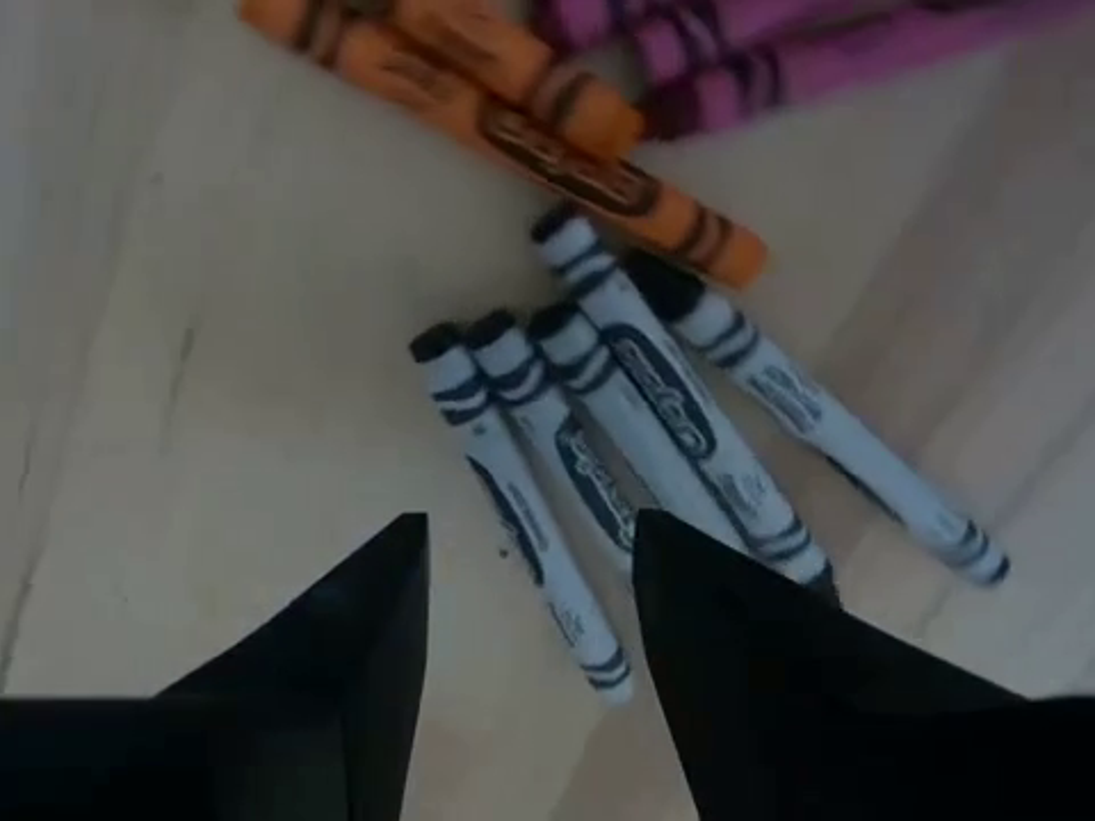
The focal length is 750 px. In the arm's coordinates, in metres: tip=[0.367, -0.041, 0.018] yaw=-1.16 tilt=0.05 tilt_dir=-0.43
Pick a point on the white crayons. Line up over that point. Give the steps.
White crayons: at (639, 445)
Spot straight below the gripper: (518, 489)
Gap right in the picture ≈ 0.020 m
Gap up in the picture ≈ 0.009 m
Picture right, in the arm's axes = (cos(yaw), sin(yaw)) = (cos(-1.16), sin(-1.16)) = (0.399, -0.917)
Picture up, in the arm's axes = (-sin(yaw), cos(yaw)) = (0.917, 0.399)
Move = gap right × picture right + gap up × picture up = 0.020 × (0.399, -0.917) + 0.009 × (0.917, 0.399) = (0.016, -0.015) m
Target = tip + move = (0.367, -0.041) + (0.016, -0.015) = (0.383, -0.056) m
Distance to move = √(0.016² + (-0.015)²) = 0.022 m
Lined up before the move (within 0.02 m)? 0.022 ≥ 0.02, so no
